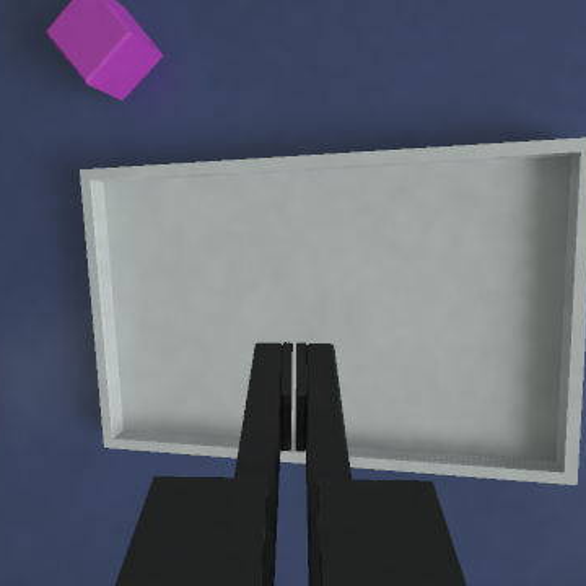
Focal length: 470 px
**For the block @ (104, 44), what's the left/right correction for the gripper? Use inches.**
Left: 3 inches

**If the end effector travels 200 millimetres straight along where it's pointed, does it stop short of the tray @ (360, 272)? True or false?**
False

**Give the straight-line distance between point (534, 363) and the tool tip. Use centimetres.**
12 centimetres

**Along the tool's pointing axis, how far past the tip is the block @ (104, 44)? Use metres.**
0.10 metres

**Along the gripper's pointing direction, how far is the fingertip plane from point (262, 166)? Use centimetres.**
9 centimetres

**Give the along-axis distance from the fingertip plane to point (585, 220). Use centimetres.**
6 centimetres

